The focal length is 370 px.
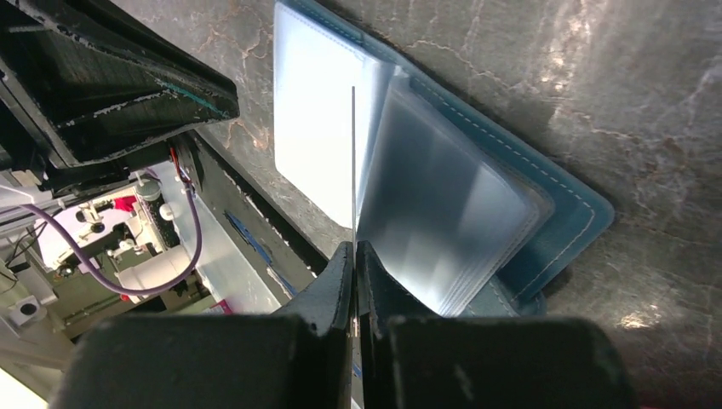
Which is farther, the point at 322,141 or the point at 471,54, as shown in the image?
the point at 322,141

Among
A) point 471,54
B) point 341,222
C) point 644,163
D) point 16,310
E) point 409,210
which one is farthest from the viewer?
point 16,310

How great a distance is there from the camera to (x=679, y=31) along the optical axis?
0.237 feet

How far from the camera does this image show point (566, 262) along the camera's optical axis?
0.108m

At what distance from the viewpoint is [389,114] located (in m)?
0.127

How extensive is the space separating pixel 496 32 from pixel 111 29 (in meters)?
0.160

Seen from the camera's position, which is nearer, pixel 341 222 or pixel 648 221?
pixel 648 221

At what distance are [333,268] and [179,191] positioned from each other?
0.625 meters

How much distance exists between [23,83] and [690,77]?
209 mm

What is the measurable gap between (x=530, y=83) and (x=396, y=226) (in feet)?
0.230

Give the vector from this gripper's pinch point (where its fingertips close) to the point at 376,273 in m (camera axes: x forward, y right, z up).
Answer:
(-0.044, 0.006, -0.002)

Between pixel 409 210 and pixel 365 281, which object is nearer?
pixel 365 281

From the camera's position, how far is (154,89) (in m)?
0.176

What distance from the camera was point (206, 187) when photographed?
1.479 feet

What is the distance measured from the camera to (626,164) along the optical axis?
89 mm

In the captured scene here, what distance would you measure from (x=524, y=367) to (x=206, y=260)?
76.2cm

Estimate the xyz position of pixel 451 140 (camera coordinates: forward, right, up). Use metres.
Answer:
(0.110, 0.028, 0.020)

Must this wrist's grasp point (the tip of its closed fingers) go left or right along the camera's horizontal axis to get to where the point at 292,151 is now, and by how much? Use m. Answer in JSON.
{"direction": "left", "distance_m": 0.035}

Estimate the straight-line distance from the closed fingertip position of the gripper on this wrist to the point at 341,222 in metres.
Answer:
0.047

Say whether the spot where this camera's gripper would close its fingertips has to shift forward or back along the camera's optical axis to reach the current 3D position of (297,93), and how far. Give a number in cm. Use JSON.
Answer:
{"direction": "forward", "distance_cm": 2.2}

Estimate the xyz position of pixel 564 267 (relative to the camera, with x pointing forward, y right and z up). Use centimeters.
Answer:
(11.3, 6.4, -1.9)

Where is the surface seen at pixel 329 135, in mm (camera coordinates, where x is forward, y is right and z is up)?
(167, -13, 32)

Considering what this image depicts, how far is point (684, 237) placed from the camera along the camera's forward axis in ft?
0.281

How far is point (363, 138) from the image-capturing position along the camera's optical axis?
15.0cm

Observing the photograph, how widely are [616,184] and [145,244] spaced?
156.3cm

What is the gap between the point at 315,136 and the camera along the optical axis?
176mm

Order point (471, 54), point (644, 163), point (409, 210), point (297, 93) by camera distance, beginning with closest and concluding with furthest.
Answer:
point (644, 163) < point (471, 54) < point (409, 210) < point (297, 93)
